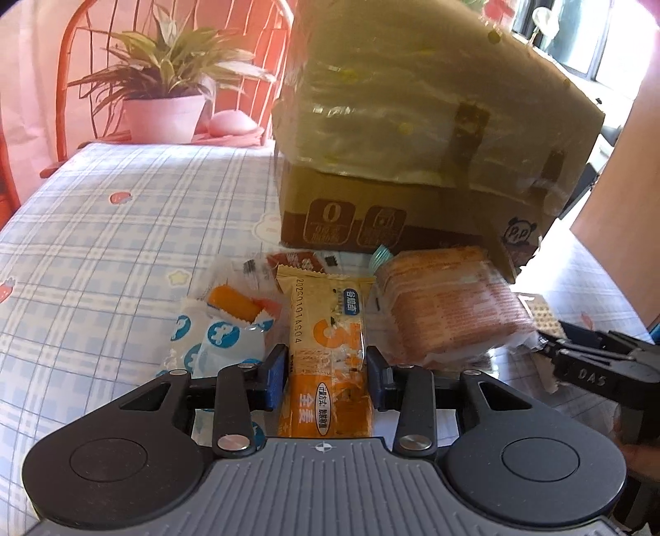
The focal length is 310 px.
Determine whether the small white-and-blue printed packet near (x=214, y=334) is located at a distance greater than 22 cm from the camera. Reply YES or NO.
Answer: NO
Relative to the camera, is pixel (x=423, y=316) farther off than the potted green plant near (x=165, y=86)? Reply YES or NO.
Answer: NO
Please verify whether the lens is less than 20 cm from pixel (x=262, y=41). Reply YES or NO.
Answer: NO
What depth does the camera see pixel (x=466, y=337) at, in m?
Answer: about 0.167 m
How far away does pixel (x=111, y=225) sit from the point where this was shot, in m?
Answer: about 0.232 m
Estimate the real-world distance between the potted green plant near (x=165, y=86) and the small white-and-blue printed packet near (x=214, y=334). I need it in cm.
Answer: about 43.7 cm
